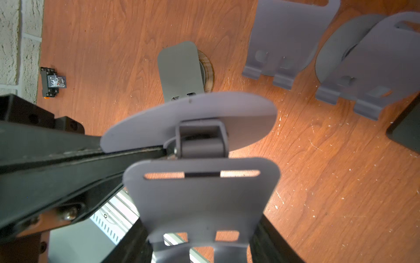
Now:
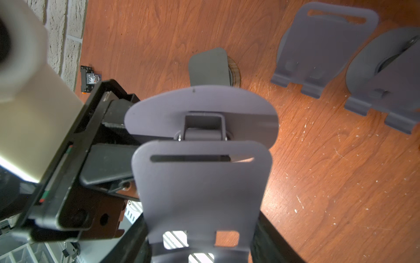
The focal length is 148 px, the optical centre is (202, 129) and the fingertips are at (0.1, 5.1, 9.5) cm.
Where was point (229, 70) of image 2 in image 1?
[201, 65]
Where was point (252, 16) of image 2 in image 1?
[221, 8]
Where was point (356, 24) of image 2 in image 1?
[319, 6]
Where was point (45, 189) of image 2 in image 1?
out of view
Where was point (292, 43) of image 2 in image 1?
[259, 30]
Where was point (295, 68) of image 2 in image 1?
[266, 59]
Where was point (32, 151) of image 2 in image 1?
out of view
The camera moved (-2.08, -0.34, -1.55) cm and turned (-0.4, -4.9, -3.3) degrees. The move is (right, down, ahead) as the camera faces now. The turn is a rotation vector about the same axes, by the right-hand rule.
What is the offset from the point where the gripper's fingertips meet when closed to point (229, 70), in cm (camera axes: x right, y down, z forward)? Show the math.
In image 1: (201, 65)
Lens distortion: small
With the camera's turn undone = (201, 65) rotated by (0.4, 4.9, 3.3) degrees = (217, 64)
Shift in x = 217 − 229 = -12 px
Pixels from centre = 217 − 202 = 15 px
Depth = (focal length × move right − pixels from centre × move ahead) / shift = (148 × (-2.08) − 15 × (-1.55)) / (-12) = (-307.84 − (-23.25)) / (-12) = -284.59 / (-12) = 23.7 cm
Right of the camera ≈ 4.3 cm
Down from the camera ≈ -8.8 cm
Offset = (right, down, depth) − fingertips = (4.3, -8.8, 23.7) − (0.1, 5.1, 9.5) = (4.2, -13.9, 14.2) cm
Between the fingers? no
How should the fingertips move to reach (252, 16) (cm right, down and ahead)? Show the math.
In image 1: (221, 8)
Lens distortion: small
With the camera's turn undone = (221, 8) rotated by (0.4, 4.9, 3.3) degrees = (241, 6)
Shift in x = 241 − 252 = -11 px
Pixels from centre = 241 − 202 = 39 px
Depth = (focal length × move right − pixels from centre × move ahead) / shift = (148 × (-2.08) − 39 × (-1.55)) / (-11) = (-307.84 − (-60.45)) / (-11) = -247.39 / (-11) = 22.5 cm
Right of the camera ≈ 7.6 cm
Down from the camera ≈ -16.0 cm
Offset = (right, down, depth) − fingertips = (7.6, -16.0, 22.5) − (0.1, 5.1, 9.5) = (7.5, -21.1, 13.0) cm
Between the fingers? no
